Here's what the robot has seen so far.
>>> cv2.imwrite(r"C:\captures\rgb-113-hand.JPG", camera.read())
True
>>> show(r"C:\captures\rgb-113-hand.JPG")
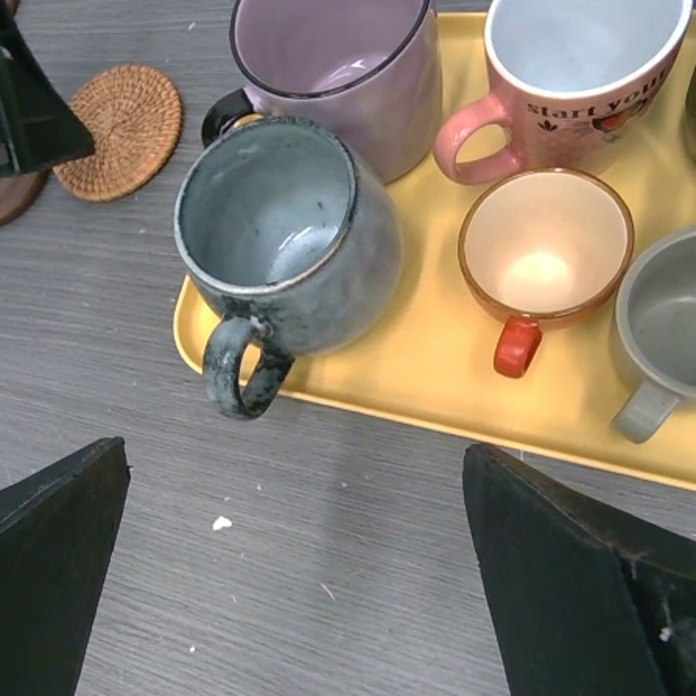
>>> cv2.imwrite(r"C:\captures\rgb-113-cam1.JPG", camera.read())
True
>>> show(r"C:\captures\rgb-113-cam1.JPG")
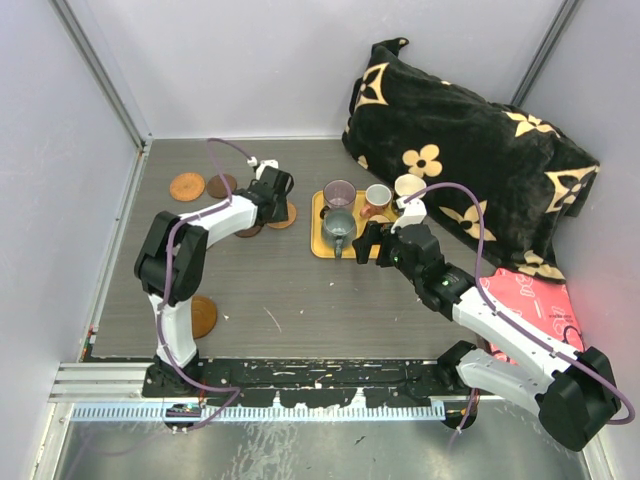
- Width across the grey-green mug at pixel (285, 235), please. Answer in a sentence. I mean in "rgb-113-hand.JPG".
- The grey-green mug at pixel (285, 235) measures 8.8 centimeters across.
